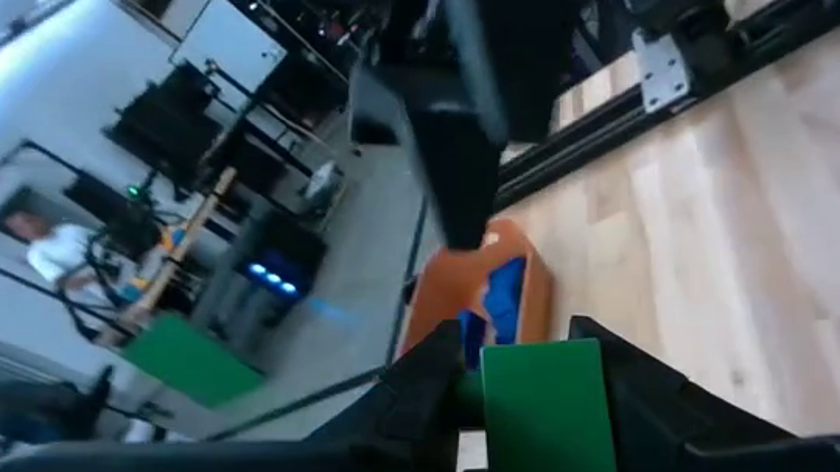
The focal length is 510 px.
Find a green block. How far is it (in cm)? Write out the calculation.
Pixel: (546, 429)
Edges: (488, 443), (612, 433)
Apparent span = sqrt((612 - 488)**2 + (443 - 433)**2) = 124 px
Physical span ~ 1.9 cm
Depth = focal length * physical span / apparent span = 510 * 1.9 / 124 = 7.8 cm
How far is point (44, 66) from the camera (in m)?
3.946
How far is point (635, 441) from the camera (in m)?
0.070
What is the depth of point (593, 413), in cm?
7.8
